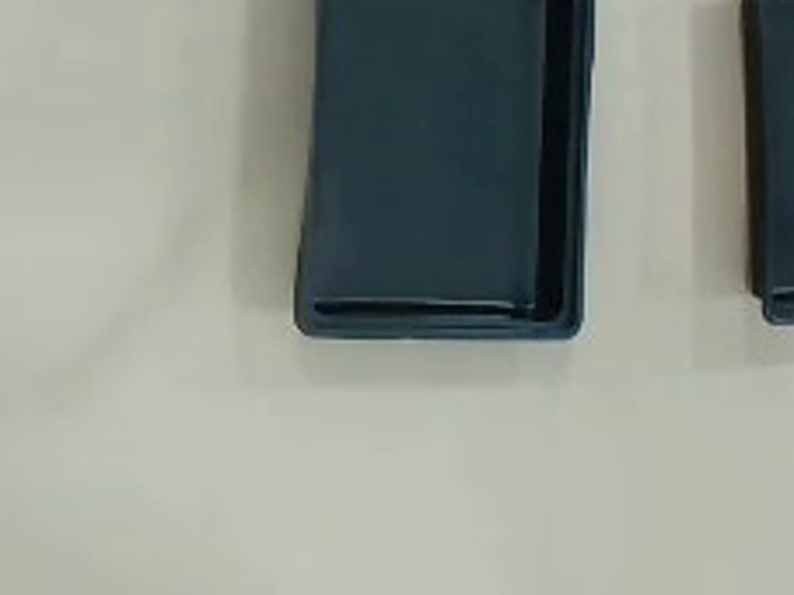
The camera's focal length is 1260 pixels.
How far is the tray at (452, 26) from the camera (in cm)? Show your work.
Actual size ≈ 12.9 cm
Edges: (312, 121), (584, 136)
Size in the image = √((584 - 312)² + (136 - 121)²) = 272 px
Depth = focal length × actual size / size in the image = 1260 × 12.9 / 272 = 59.8 cm
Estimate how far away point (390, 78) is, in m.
0.58
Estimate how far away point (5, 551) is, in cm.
53.6
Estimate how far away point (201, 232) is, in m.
0.56
